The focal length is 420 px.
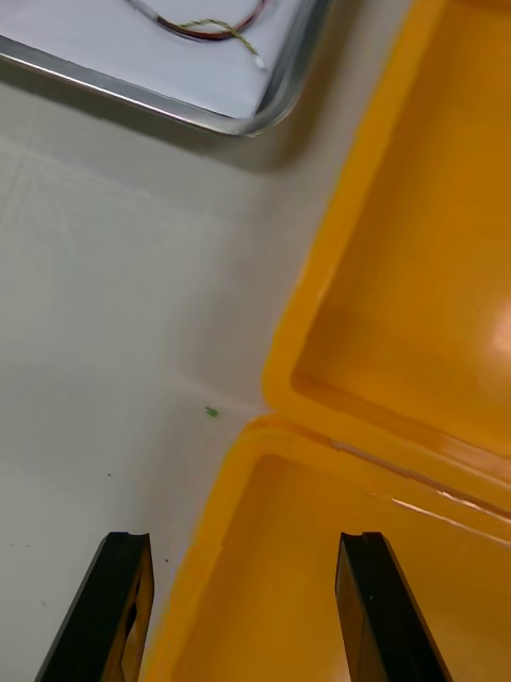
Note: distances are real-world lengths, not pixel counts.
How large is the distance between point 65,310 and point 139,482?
0.431 feet

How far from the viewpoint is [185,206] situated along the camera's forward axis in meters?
0.288

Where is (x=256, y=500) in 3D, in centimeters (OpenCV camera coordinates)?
(0.7, 11.1, 29.1)

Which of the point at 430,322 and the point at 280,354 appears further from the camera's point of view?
the point at 430,322

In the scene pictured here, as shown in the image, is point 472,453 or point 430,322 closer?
point 472,453

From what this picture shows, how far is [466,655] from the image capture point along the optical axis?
0.936ft

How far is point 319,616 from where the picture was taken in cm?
29.1

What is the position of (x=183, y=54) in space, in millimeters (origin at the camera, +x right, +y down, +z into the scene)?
(-43, -195, 284)

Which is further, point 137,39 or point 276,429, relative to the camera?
point 137,39

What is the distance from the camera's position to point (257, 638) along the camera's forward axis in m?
0.294

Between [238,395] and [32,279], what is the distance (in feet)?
0.546

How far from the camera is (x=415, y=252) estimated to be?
0.277 metres

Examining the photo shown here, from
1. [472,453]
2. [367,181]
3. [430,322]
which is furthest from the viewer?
[430,322]

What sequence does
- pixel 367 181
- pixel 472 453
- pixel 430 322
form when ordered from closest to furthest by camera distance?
pixel 367 181, pixel 472 453, pixel 430 322

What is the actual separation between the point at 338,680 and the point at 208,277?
0.970 feet

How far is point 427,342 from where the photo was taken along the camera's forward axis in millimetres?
279

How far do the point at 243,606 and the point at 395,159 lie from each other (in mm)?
324

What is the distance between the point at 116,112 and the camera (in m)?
0.288

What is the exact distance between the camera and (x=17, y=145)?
29.3cm

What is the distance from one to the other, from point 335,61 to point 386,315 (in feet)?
0.570

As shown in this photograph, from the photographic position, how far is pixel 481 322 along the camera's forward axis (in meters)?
0.276

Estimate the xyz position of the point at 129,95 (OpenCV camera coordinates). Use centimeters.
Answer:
(-7.4, -15.6, 26.4)

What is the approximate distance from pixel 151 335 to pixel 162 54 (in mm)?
192
